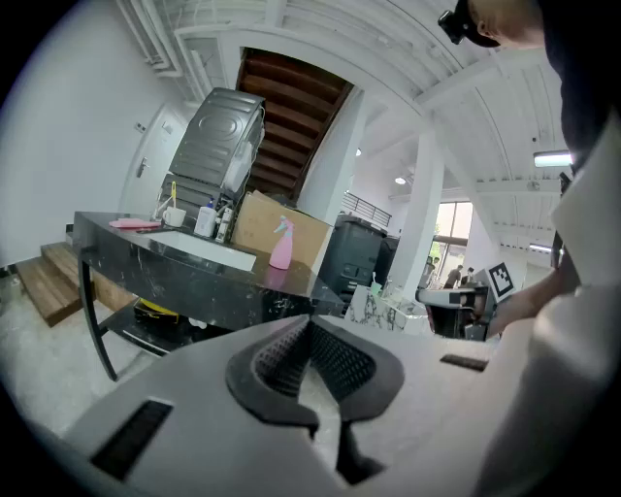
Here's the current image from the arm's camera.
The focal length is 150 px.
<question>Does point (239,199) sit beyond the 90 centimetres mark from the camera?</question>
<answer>yes</answer>
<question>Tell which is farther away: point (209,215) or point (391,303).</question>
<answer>point (391,303)</answer>
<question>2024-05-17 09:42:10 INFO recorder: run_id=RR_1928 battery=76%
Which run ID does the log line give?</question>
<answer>RR_1928</answer>
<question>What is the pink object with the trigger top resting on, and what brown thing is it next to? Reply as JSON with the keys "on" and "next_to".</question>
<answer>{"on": "black table", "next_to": "cardboard box"}</answer>
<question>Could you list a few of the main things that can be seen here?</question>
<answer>Table, spray bottle, cardboard box, stairs, door, white pillar, gripper</answer>
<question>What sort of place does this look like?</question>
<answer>It looks like a white-walled indoor workspace with a high ceiling and a staircase.</answer>
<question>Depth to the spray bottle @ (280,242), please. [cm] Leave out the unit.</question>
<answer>59.1</answer>
